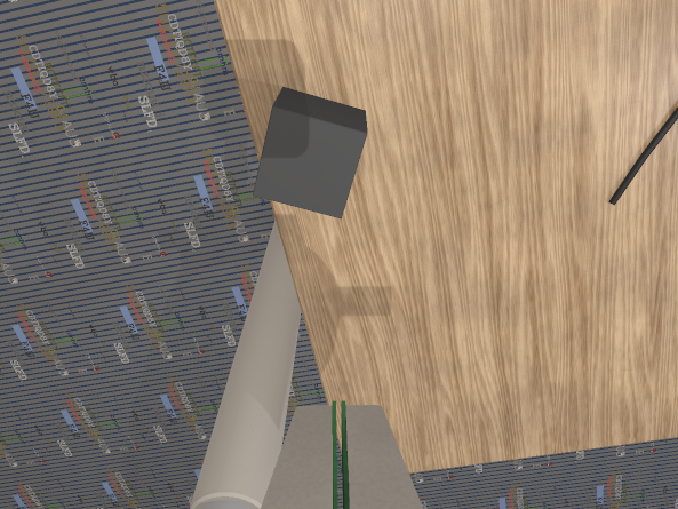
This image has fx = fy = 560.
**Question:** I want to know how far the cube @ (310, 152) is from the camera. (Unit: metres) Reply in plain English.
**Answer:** I'd say 0.374 m.

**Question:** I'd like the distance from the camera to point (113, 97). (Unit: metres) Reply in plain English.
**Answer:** About 1.170 m.

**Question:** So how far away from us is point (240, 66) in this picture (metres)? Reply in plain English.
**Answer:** It's roughly 0.412 m from the lens.

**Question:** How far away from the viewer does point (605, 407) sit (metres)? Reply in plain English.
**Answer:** It's roughly 0.555 m from the lens.

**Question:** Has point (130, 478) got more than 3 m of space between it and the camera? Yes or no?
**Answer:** No

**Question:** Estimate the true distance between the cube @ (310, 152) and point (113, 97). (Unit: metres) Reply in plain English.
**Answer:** Straight line: 0.948 m.

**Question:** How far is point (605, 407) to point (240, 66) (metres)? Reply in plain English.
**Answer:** Around 0.465 m, point to point.

